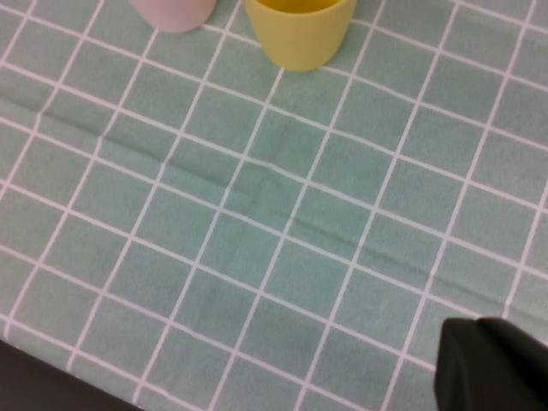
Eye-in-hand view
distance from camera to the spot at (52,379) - 333 millimeters
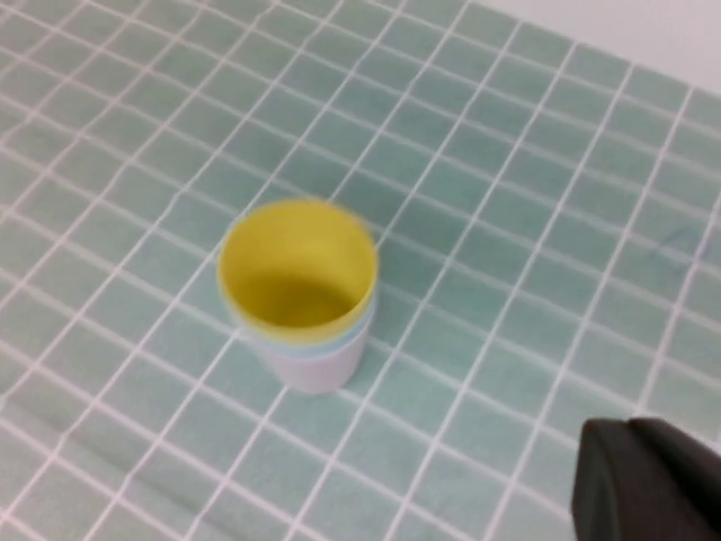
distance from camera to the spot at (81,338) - 439 millimeters
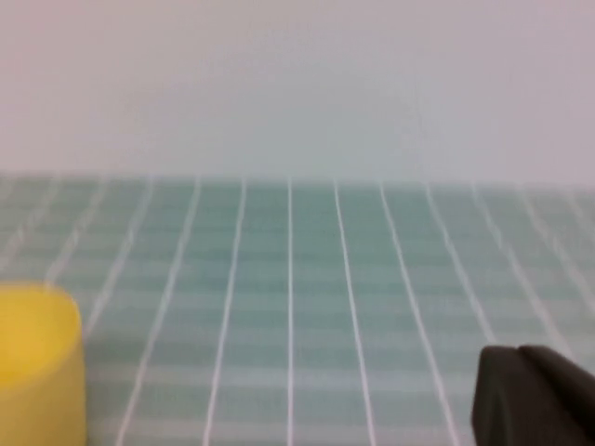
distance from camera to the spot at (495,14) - 521 millimeters
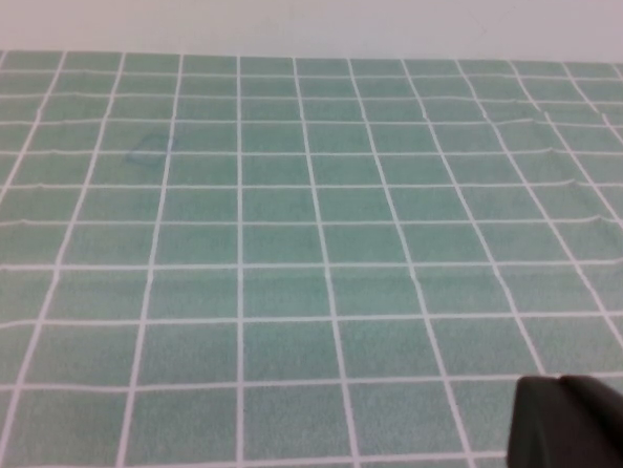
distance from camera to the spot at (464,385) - 304 millimeters
